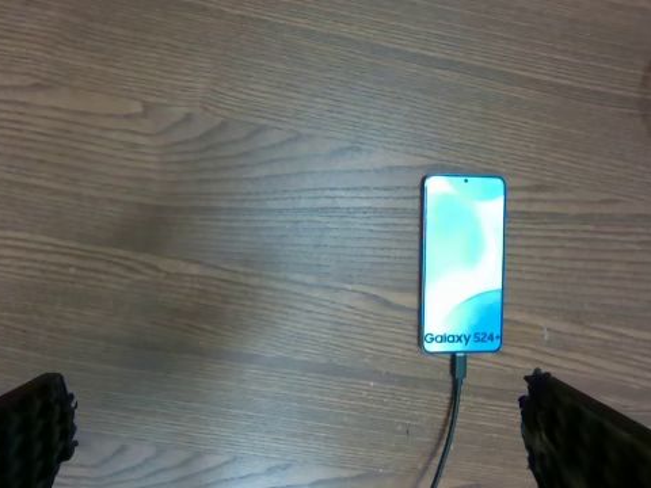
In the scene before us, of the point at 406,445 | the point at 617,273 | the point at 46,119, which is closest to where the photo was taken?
the point at 46,119

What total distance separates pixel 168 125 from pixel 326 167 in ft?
0.448

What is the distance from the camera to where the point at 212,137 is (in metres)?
0.363

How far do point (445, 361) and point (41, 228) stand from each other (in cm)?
36.5

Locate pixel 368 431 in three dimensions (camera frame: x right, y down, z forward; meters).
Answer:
(0.037, 0.168, 0.397)

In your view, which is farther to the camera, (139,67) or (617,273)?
(617,273)

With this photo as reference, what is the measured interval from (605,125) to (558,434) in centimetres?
43.7

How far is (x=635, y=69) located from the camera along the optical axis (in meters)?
0.438

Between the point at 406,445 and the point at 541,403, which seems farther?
the point at 406,445

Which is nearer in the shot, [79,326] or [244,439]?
[79,326]

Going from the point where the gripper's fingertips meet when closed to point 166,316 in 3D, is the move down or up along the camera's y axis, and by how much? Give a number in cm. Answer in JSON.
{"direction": "down", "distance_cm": 2.7}

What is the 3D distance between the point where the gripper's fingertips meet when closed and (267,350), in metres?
0.291

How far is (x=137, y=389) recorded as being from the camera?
35.6 cm

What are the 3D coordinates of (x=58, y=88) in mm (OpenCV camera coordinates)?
(-216, -126, 337)

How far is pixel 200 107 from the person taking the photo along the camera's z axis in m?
0.360

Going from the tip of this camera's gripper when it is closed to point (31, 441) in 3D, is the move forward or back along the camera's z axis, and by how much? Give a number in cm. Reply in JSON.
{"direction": "back", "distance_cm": 2.0}

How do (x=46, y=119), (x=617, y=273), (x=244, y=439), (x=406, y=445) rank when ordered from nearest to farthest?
(x=46, y=119) < (x=244, y=439) < (x=406, y=445) < (x=617, y=273)

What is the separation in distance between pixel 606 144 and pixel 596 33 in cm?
10.3

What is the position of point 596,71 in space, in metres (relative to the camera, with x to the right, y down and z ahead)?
(0.250, -0.161, 0.430)

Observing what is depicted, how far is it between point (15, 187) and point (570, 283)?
0.494 metres

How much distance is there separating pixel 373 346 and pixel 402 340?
0.026 meters

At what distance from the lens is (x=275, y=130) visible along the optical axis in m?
0.373

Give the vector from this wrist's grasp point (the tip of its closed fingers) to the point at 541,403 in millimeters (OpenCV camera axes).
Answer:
(52, -3, -5)

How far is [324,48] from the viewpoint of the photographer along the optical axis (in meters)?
0.380

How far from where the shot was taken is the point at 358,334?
392 mm

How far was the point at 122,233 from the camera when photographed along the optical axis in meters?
0.350

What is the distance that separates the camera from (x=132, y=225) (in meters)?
0.351
